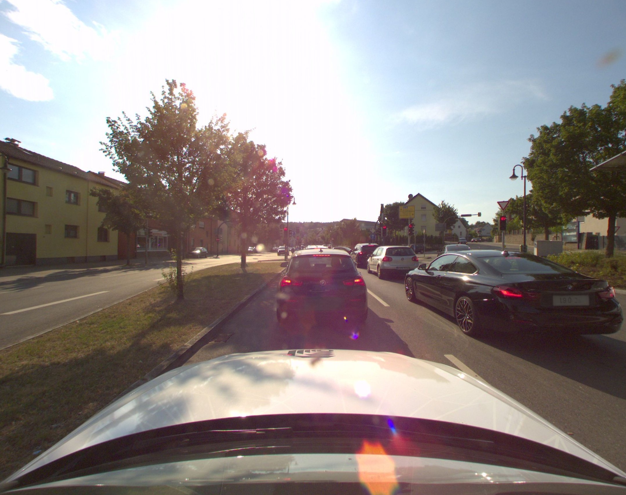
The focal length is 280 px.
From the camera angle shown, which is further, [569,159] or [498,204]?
[498,204]

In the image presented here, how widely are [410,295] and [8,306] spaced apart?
419 inches

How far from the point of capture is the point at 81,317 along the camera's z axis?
19.9 feet

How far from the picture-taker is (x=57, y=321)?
222 inches

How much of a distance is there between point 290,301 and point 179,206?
378 centimetres

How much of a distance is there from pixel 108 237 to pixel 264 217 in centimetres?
1792

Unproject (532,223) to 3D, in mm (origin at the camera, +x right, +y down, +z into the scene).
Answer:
(18650, -2065, 24327)

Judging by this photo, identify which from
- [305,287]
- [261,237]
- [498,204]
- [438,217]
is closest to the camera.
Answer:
[305,287]

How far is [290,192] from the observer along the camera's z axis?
1719 centimetres

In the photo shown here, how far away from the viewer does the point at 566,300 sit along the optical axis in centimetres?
395

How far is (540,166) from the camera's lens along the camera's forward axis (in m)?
14.5

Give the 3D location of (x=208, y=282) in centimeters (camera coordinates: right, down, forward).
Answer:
(-404, 133, 1071)

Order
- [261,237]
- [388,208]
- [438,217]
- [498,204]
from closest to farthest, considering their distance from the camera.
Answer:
[498,204] < [388,208] < [438,217] < [261,237]

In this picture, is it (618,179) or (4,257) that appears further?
(4,257)

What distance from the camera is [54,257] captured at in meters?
20.8

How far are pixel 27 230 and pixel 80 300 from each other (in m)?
17.1

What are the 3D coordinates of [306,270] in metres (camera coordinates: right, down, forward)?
(-0.13, 0.41, 5.08)

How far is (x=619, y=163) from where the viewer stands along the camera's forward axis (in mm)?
10118

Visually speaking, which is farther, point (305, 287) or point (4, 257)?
point (4, 257)

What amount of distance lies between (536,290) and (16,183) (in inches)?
1054

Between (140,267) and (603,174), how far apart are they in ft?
92.1

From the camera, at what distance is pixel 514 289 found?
4.09 m

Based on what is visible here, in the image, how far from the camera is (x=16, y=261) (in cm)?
1835
